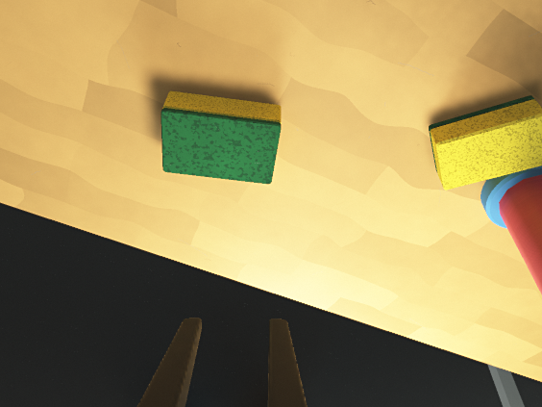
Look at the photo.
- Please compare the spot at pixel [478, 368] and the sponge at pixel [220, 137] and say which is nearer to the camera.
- the sponge at pixel [220, 137]
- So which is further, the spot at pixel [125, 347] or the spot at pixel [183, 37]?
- the spot at pixel [125, 347]
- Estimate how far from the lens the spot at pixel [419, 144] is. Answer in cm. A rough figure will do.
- 44 cm
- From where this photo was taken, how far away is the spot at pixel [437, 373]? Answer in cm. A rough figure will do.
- 228 cm
